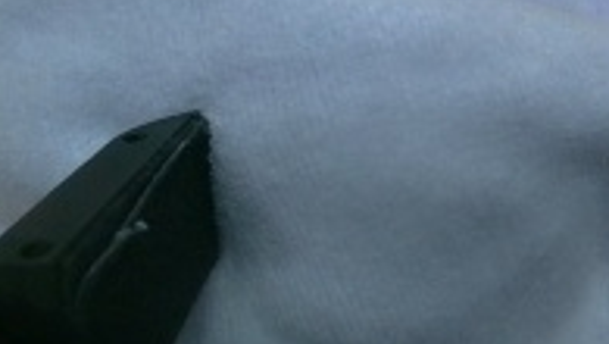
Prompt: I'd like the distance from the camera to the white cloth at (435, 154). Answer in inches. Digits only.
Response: 3.3

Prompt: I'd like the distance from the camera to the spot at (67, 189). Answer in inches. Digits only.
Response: 3.1

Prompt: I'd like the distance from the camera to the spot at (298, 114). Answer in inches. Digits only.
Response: 3.4

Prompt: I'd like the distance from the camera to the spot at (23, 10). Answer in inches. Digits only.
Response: 3.5

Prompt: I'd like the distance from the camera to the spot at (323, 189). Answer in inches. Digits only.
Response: 3.4

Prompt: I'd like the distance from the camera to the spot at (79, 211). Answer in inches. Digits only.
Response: 2.9

